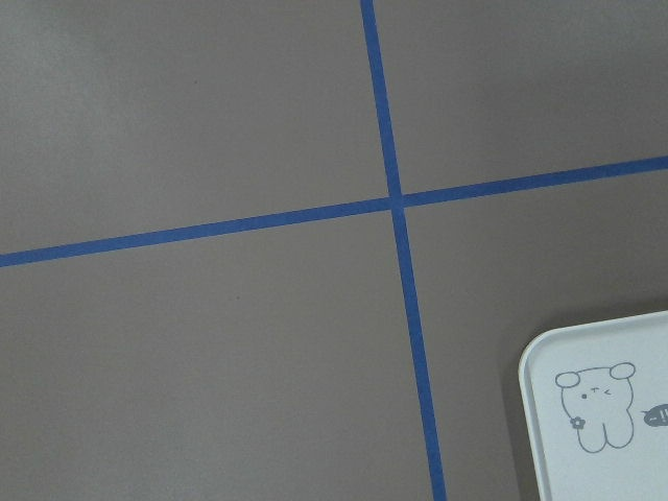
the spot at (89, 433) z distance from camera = 38.3 cm
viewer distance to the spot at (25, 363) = 38.7 cm
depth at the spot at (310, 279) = 37.8 cm
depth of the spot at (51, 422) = 38.5 cm
